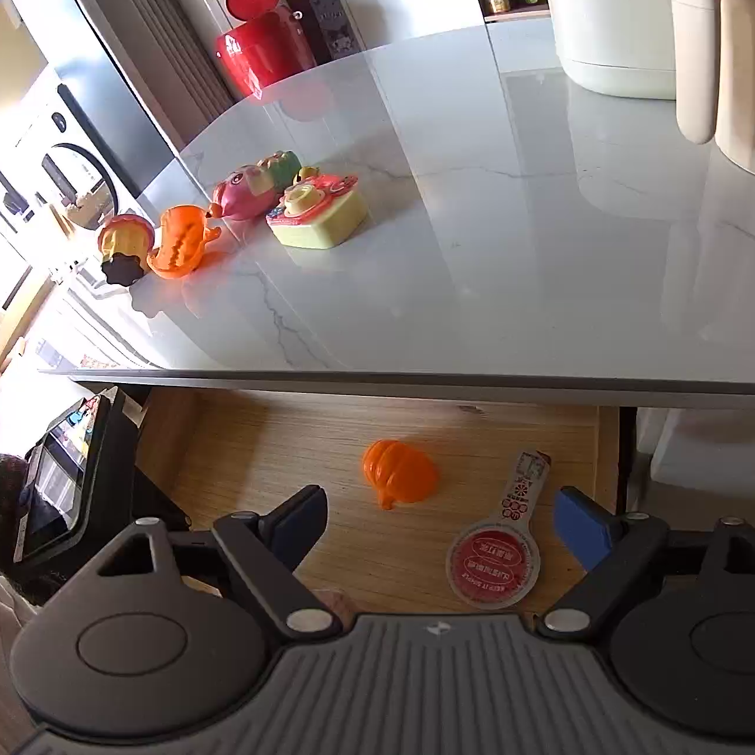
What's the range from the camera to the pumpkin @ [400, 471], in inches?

11.7 in

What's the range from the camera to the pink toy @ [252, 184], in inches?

9.1 in

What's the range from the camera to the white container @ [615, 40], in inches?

7.4 in

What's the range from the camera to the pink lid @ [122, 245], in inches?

10.2 in

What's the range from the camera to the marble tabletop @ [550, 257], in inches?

7.4 in

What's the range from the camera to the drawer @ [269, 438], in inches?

13.8 in

